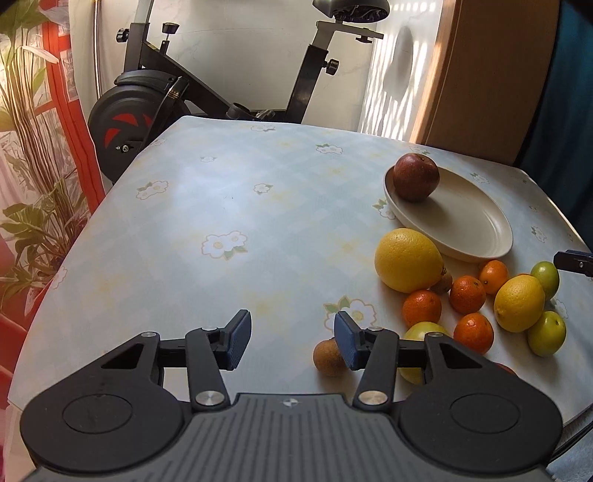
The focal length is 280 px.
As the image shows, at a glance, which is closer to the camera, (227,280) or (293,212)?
(227,280)

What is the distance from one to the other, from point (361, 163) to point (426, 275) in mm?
257

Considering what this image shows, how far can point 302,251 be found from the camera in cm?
27.1

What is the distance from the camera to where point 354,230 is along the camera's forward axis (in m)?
0.299

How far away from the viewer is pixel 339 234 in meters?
0.292

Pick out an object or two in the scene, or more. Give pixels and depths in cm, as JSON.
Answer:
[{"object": "lemon", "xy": [520, 303], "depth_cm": 18.9}, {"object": "apple", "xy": [416, 178], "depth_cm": 30.9}, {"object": "plate", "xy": [467, 222], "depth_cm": 32.8}, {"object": "exercise bike", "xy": [155, 96], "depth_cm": 72.9}, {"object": "table", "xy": [222, 207], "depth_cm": 30.9}, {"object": "small brown fruit", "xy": [328, 357], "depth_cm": 17.7}]

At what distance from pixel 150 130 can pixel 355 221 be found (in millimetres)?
836

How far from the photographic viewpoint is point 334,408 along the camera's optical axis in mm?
56

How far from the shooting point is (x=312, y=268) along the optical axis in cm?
25.8

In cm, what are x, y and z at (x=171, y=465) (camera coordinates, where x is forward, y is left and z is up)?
(3.6, 2.3, -4.0)

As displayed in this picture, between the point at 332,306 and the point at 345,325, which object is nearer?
the point at 345,325

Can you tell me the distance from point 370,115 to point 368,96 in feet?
0.330

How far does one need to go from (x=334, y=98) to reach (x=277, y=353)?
3.695 ft

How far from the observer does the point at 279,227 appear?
0.294 metres

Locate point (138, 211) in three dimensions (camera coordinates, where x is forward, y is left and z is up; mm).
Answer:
(295, 185, 48)

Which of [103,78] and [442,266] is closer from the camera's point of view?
[442,266]

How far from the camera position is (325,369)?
0.589 feet

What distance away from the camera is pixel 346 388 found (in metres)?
0.181
